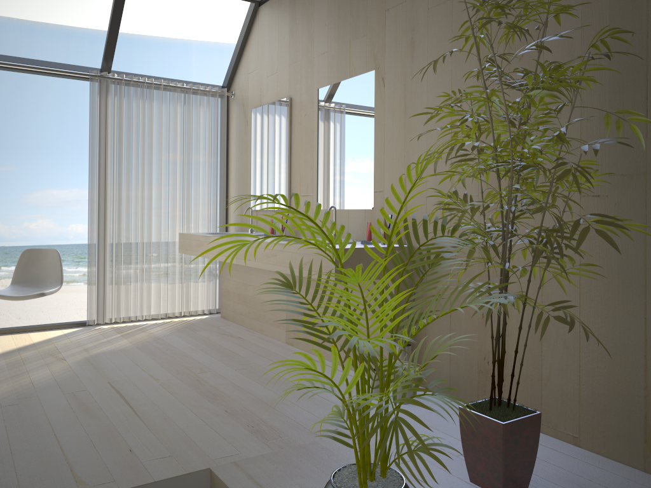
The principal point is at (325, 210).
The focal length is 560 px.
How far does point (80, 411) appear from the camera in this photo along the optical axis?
2.68m

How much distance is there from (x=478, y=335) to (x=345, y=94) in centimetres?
180

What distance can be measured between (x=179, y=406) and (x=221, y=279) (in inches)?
93.5

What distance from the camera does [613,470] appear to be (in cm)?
211

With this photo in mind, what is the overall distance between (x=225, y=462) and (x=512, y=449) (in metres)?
1.05

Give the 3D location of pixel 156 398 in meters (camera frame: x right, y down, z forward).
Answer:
(-0.86, 0.96, 2.87)

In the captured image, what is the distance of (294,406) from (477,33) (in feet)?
6.74

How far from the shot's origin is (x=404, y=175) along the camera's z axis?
10.6 ft

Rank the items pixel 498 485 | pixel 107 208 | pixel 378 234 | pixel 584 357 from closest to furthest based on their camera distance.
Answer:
pixel 378 234
pixel 498 485
pixel 584 357
pixel 107 208

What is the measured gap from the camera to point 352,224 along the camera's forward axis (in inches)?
144

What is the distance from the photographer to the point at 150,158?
4.83 meters

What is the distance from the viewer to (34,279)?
417 centimetres

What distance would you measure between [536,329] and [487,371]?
96cm

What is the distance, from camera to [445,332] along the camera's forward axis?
296 centimetres

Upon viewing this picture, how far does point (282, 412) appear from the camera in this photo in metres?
2.69

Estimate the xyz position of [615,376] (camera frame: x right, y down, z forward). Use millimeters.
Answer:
(1131, 648, 2193)

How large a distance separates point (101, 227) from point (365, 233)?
7.96ft

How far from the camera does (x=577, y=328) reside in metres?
2.33

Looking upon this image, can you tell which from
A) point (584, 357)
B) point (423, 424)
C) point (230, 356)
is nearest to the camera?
point (423, 424)

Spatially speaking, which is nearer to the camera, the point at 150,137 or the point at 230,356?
the point at 230,356

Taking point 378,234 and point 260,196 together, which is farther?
point 378,234

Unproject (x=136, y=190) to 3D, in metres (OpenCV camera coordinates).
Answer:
(-1.60, -0.17, 4.77)

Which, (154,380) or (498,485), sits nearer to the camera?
(498,485)
